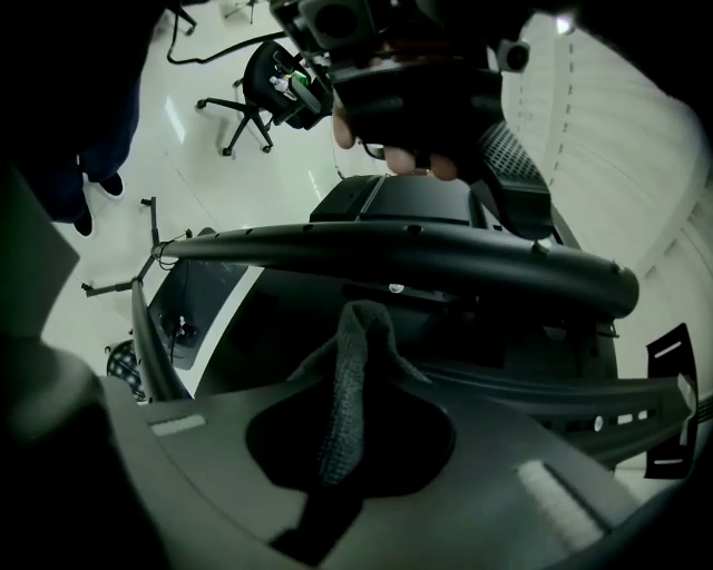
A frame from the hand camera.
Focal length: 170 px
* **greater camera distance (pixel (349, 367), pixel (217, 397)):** Pixel (349, 367).
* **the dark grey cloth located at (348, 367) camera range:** 9.0 cm.
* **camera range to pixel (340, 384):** 8.5 cm.
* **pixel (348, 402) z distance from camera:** 8.0 cm.
